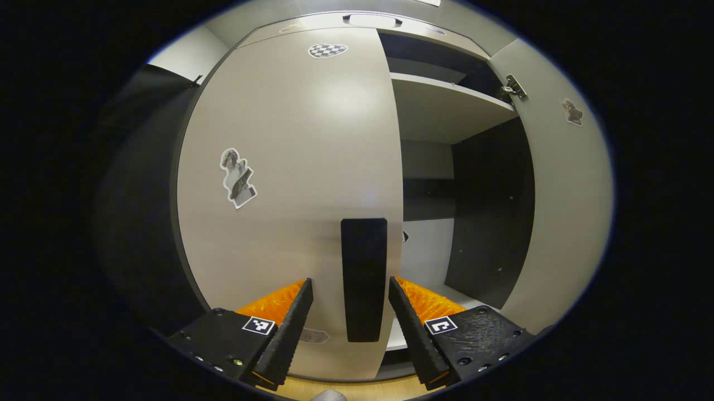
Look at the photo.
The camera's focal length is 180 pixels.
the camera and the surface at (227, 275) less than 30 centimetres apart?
Yes
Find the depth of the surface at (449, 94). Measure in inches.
6.9 inches
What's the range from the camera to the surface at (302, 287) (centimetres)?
13.3 centimetres
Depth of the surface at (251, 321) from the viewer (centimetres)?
6.3 centimetres
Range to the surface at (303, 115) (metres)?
0.144 metres
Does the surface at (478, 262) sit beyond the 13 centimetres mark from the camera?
Yes
